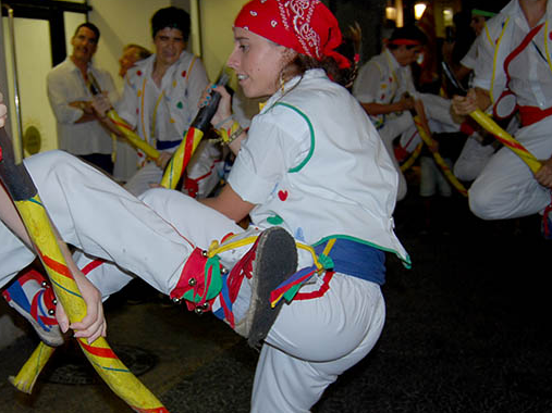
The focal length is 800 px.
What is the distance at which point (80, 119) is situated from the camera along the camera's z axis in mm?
6815

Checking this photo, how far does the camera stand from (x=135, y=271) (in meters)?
2.37

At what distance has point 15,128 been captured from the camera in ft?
21.4

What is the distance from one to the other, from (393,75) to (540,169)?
11.4 ft

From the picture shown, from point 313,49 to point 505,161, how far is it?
293 centimetres

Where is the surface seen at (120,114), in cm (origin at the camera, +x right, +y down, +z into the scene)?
(-135, -80, 687)

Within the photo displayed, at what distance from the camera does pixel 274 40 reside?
107 inches

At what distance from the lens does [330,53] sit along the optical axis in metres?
2.87

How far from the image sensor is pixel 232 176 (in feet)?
8.56

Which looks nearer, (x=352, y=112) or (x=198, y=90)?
(x=352, y=112)

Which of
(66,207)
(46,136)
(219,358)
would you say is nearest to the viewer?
(66,207)

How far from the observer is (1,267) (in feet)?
8.19

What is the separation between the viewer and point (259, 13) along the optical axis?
2.72 metres

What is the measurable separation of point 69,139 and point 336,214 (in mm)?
4830

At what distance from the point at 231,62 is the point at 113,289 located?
91cm

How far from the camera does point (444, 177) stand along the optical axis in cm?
1024

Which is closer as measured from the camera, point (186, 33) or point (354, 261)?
point (354, 261)

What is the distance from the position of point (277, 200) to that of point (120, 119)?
366 centimetres

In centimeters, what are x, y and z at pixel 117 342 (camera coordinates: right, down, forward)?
(-108, 93, 534)

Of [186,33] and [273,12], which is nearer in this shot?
[273,12]

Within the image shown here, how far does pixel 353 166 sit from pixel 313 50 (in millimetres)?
479

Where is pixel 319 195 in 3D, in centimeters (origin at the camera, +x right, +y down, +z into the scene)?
(14, -4, 255)

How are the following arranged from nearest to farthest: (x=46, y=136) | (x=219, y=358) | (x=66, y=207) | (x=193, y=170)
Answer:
(x=66, y=207) < (x=219, y=358) < (x=193, y=170) < (x=46, y=136)
